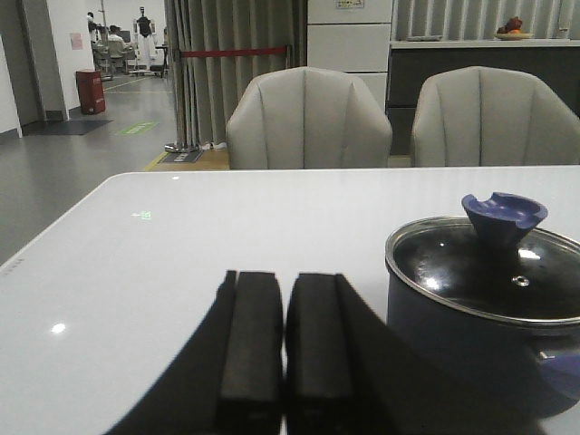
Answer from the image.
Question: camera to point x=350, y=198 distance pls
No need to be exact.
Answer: 30 in

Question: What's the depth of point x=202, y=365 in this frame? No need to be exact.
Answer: 3 in

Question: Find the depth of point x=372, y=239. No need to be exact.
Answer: 24 in

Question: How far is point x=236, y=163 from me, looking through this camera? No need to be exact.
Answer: 50 in

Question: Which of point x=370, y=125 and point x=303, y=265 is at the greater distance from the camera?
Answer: point x=370, y=125

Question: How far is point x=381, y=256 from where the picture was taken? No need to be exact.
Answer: 22 in

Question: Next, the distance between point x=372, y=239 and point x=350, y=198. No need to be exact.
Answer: 6 in

